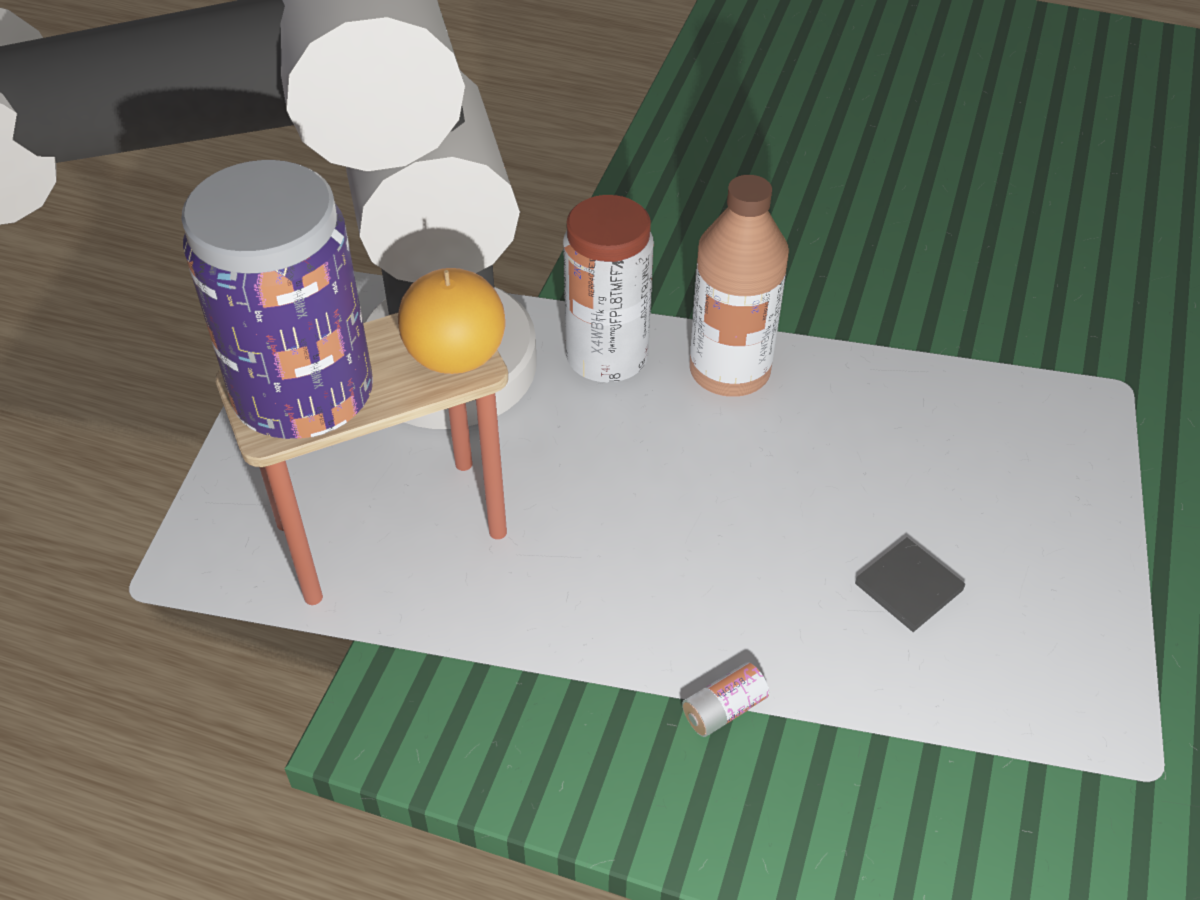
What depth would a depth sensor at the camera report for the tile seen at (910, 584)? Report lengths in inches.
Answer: 35.5 inches
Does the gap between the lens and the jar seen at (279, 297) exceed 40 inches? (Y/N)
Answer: N
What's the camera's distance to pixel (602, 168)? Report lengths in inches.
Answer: 90.8 inches
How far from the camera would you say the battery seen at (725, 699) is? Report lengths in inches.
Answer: 32.5 inches
